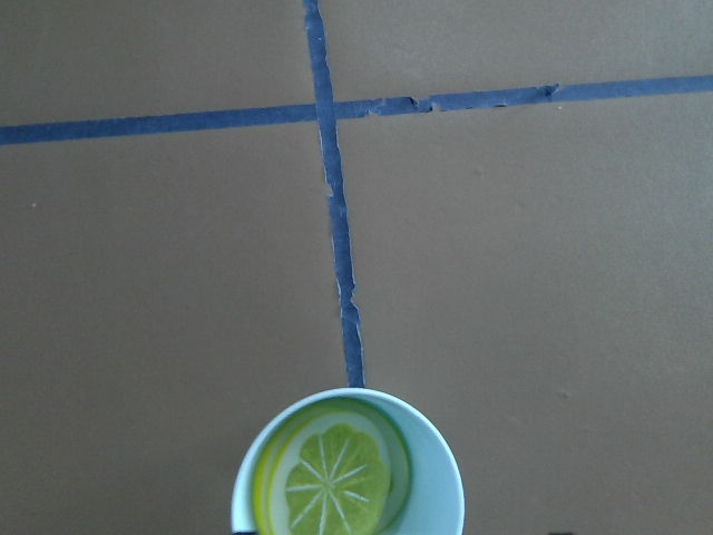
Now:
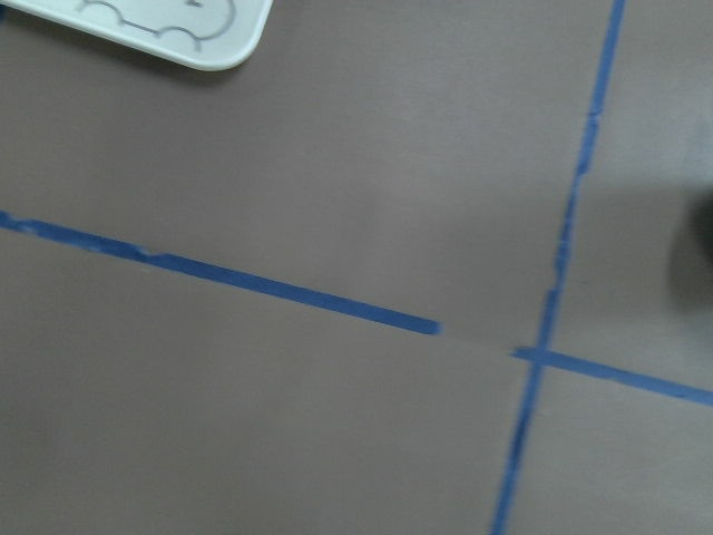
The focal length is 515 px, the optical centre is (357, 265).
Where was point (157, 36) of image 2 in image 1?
out of view
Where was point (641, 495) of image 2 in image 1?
out of view
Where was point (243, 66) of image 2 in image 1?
out of view
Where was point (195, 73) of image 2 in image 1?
out of view
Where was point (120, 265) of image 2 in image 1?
[537, 109]
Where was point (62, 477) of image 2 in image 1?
[579, 336]
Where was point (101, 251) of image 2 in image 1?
[513, 101]
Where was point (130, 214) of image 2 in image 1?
[522, 57]
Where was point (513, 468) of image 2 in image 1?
out of view
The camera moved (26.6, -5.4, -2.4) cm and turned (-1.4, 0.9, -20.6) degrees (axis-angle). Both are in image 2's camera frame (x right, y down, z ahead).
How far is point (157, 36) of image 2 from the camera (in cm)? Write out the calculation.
In image 1: out of view, so can't triangulate
Depth ≈ 32.4 cm
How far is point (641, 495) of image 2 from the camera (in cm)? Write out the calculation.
In image 1: out of view, so can't triangulate
Depth ≈ 35.0 cm
